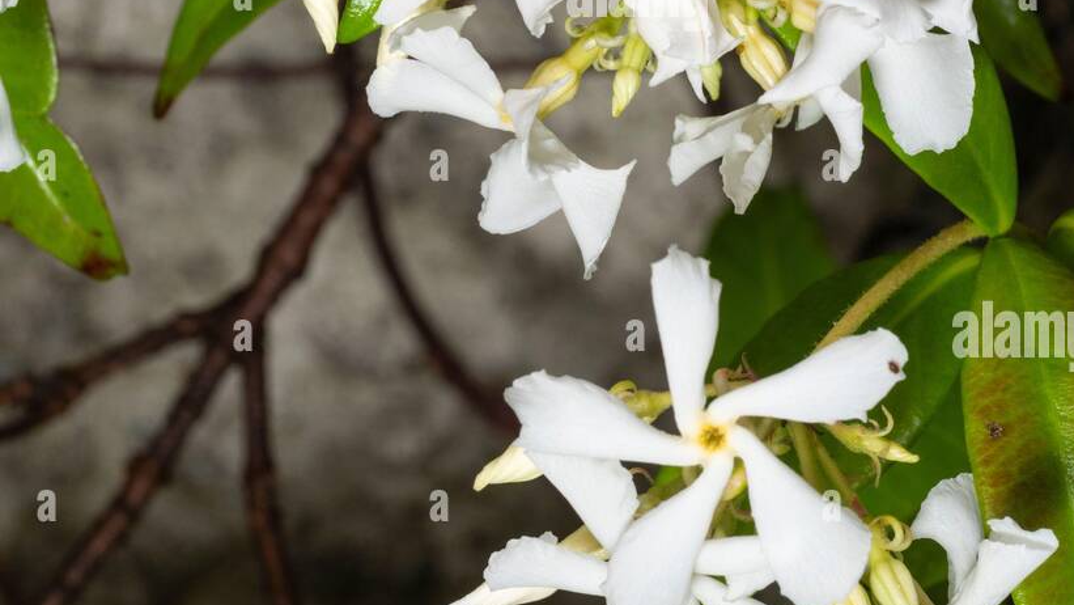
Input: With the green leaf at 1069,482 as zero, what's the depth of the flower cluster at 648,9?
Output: approximately -1.1 inches
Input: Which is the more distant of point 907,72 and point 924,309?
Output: point 924,309
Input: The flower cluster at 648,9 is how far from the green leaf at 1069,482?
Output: approximately 2.2 inches
